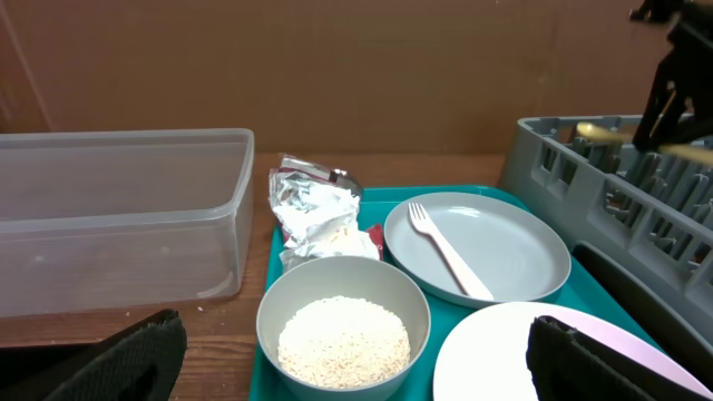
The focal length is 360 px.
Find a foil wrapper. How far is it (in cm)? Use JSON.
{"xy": [315, 193], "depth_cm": 38.8}
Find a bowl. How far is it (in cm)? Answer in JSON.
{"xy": [348, 276], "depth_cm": 30.3}
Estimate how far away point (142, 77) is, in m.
0.559
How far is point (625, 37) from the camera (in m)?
0.556
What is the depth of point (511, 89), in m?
0.587
